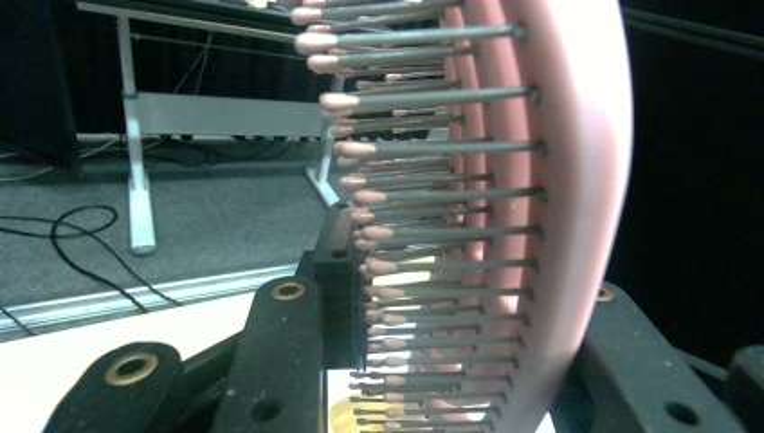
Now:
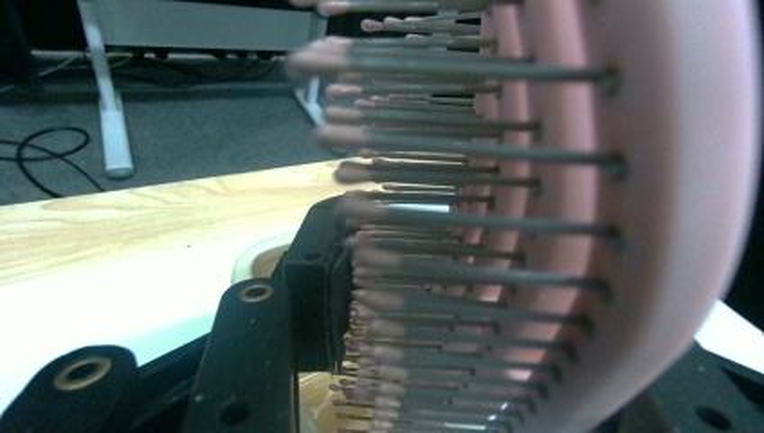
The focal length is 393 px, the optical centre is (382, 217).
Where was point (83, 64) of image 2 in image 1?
[118, 146]
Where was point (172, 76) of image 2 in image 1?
[195, 156]
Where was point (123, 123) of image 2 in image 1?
[149, 202]
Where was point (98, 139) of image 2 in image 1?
[125, 217]
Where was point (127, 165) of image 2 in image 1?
[150, 242]
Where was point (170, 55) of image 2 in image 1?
[194, 136]
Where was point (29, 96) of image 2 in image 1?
[67, 176]
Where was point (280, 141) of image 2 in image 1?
[292, 219]
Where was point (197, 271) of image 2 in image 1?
hidden
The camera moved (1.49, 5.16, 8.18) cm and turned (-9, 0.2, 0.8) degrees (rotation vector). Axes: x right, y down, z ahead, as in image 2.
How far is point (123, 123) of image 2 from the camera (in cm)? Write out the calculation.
Same point in image 1: (149, 202)
Lens distortion: small
Corrected for the turn = (149, 202) rotated by (9, -0.2, -0.8) degrees = (142, 143)
Parallax in y = 143 - 123 = 20 px
Pixels from centre = 143 - 217 = -74 px
Depth = (focal length * move down - pixels from centre * move ahead) / parallax = (393 * 5.16 - (-74) * 8.18) / 20 = (2027.88 - (-605.32)) / 20 = 2633.2 / 20 = 131.7 cm
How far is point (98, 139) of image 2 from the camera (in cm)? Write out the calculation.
Same point in image 1: (125, 217)
Lens distortion: small
Corrected for the turn = (125, 217) rotated by (9, -0.2, -0.8) degrees = (120, 158)
Parallax in x = 120 - 98 = 22 px
Pixels from centre = 120 - 382 = -262 px
Depth = (focal length * move right - pixels from centre * move ahead) / parallax = (393 * 1.49 - (-262) * 8.18) / 22 = (585.57 - (-2143.16)) / 22 = 2728.73 / 22 = 124.0 cm
